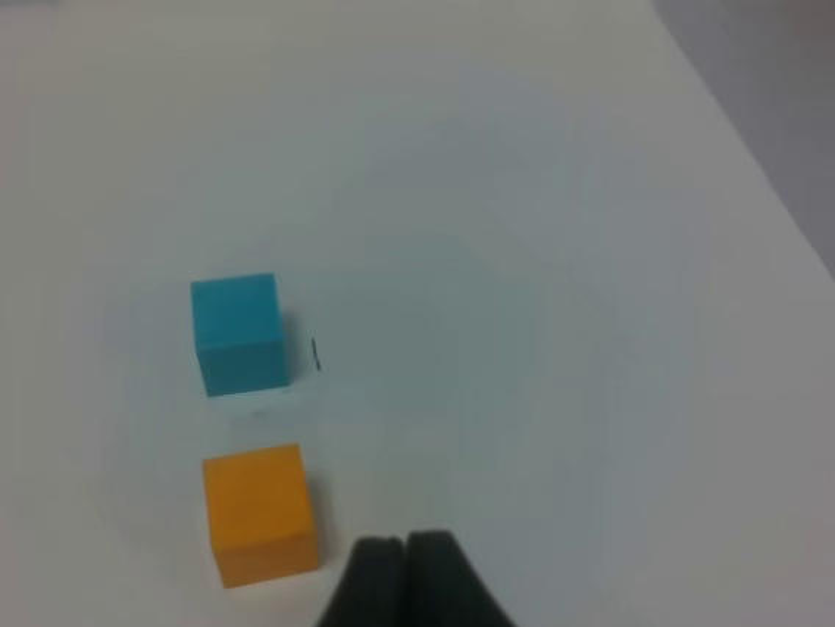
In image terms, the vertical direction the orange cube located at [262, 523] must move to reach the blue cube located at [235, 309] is up.
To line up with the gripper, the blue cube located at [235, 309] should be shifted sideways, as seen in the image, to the right.
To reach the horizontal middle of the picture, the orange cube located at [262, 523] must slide right.
